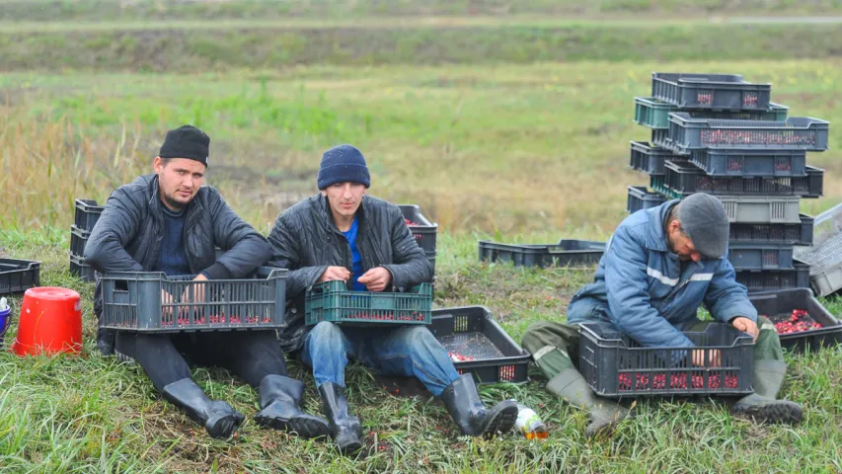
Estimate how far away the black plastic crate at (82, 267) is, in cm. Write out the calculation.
Endpoints: (70, 253), (93, 281)
Physical size ≈ 23.0 cm
Size in the image = √((93 - 70)² + (281 - 253)²) = 36 px
Focal length ≈ 2010 px
Distance from the camera = focal length · physical size / size in the image = 2010 · 23.0 / 36 = 1284.2 cm
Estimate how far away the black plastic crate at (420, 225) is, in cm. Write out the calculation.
Endpoints: (408, 204), (435, 252)
Physical size ≈ 35.4 cm
Size in the image = √((435 - 408)² + (252 - 204)²) = 55 px
Distance from the camera = focal length · physical size / size in the image = 2010 · 35.4 / 55 = 1293.7 cm
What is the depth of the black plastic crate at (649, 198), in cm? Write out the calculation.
Endpoints: (626, 199), (667, 199)
Physical size ≈ 28.4 cm
Size in the image = 667 - 626 = 41 px
Distance from the camera = focal length · physical size / size in the image = 2010 · 28.4 / 41 = 1392.3 cm
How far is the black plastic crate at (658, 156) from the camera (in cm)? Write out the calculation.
Endpoints: (630, 142), (683, 159)
Physical size ≈ 38.1 cm
Size in the image = √((683 - 630)² + (159 - 142)²) = 56 px
Distance from the camera = focal length · physical size / size in the image = 2010 · 38.1 / 56 = 1367.5 cm
